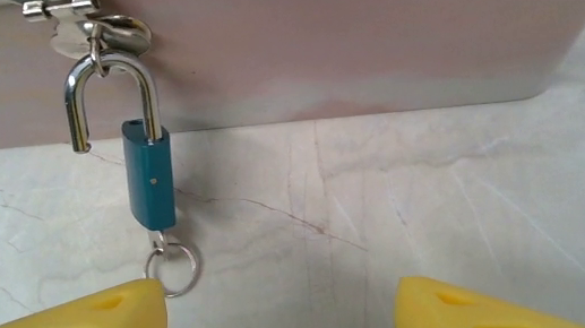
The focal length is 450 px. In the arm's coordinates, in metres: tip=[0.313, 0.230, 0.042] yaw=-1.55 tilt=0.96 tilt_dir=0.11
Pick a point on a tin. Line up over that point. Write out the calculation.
Tin: at (368, 19)
Spot straight below the gripper: (294, 318)
Error right in the image ≈ 0.024 m
Error up in the image ≈ 0.059 m
Image right, in the arm's axes = (cos(yaw), sin(yaw)) = (cos(-1.55), sin(-1.55)) = (0.021, -1.000)
Image up, in the arm's axes = (-sin(yaw), cos(yaw)) = (1.000, 0.021)
Move = error right × image right + error up × image up = 0.024 × (0.021, -1.000) + 0.059 × (1.000, 0.021) = (0.060, -0.023) m
New position = tip + move = (0.313, 0.230) + (0.060, -0.023) = (0.373, 0.207) m
Length of the move = √(0.060² + (-0.023)²) = 0.064 m
Already lined up (within 0.02 m)? 0.064 ≥ 0.02, so no
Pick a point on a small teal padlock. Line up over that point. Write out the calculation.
Small teal padlock: at (149, 183)
Spot straight below the gripper: (294, 318)
Error right in the image ≈ -0.033 m
Error up in the image ≈ 0.030 m
Image right, in the arm's axes = (cos(yaw), sin(yaw)) = (cos(-1.55), sin(-1.55)) = (0.021, -1.000)
Image up, in the arm's axes = (-sin(yaw), cos(yaw)) = (1.000, 0.021)
Move = error right × image right + error up × image up = -0.033 × (0.021, -1.000) + 0.030 × (1.000, 0.021) = (0.029, 0.034) m
New position = tip + move = (0.313, 0.230) + (0.029, 0.034) = (0.342, 0.264) m
Length of the move = √(0.029² + 0.034²) = 0.045 m
Already lined up (within 0.02 m)? 0.045 ≥ 0.02, so no
